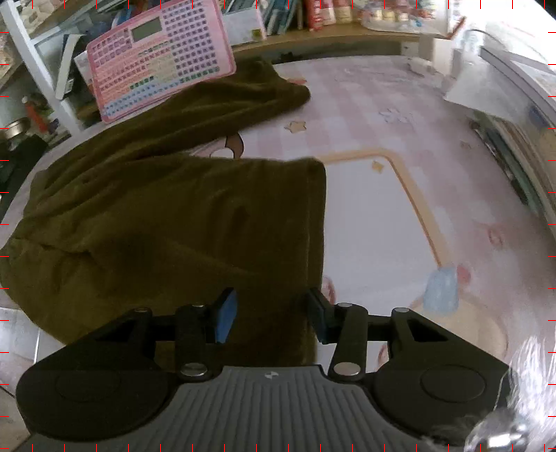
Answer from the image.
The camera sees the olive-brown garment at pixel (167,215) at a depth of 8.7 in.
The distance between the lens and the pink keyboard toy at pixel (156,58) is 15.8 in.
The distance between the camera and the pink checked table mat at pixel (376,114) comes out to 11.1 in.
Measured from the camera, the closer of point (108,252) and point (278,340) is point (278,340).
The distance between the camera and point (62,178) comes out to 12.4 in.
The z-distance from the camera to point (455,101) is 8.9 in.
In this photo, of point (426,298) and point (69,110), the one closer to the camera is point (426,298).
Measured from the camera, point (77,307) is 6.6 in away.
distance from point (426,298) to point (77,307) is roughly 10.9 in
